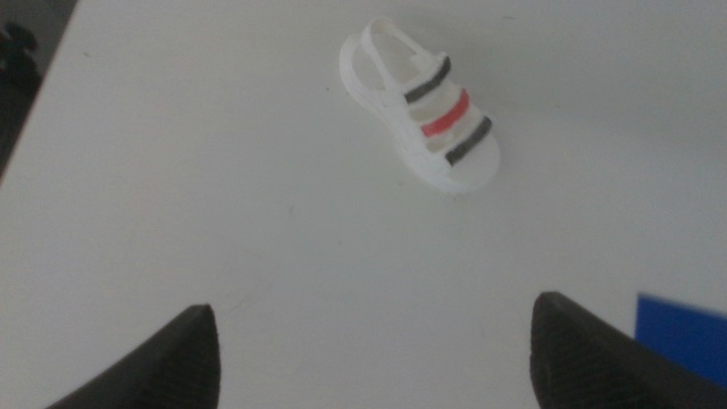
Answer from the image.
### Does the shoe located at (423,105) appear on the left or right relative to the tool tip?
right

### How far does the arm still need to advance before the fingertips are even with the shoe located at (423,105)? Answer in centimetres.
about 21.2 centimetres

